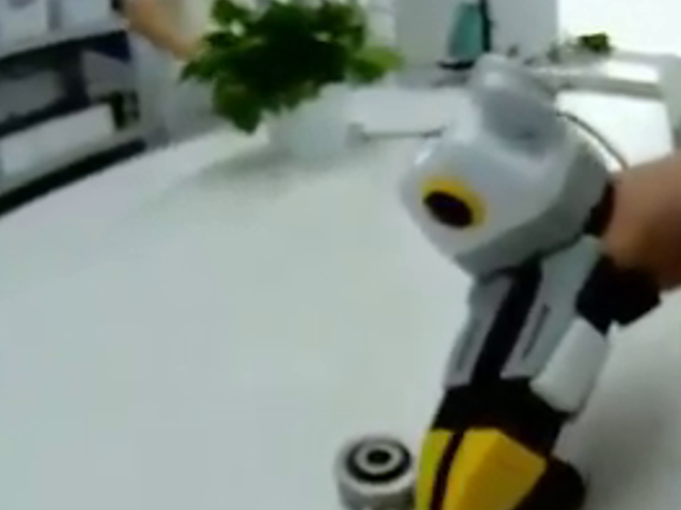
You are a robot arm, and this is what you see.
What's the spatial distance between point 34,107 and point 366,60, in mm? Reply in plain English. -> Taking depth into account, point 34,107 and point 366,60 are 2293 mm apart.
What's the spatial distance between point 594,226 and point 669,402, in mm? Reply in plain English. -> Taking depth into account, point 594,226 and point 669,402 are 138 mm apart.
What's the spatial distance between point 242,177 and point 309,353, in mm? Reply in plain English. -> Taking depth into account, point 242,177 and point 309,353 are 585 mm apart.
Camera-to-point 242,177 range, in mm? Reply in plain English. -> The camera's distance to point 242,177 comes out to 897 mm.
